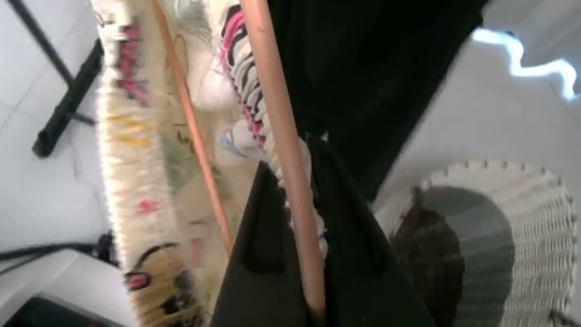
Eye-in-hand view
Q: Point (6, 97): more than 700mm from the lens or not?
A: Yes.
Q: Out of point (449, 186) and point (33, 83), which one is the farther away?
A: Depth comparison of point (449, 186) and point (33, 83): the farther is point (33, 83).
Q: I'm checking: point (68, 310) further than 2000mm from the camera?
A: No.
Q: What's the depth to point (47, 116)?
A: In camera coordinates, point (47, 116) has a depth of 1074mm.
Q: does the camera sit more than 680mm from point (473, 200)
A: Yes.
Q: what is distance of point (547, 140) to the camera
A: The distance from the camera to point (547, 140) comes out to 1335mm.
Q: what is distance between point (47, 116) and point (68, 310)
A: The distance separating point (47, 116) and point (68, 310) is roughly 591mm.
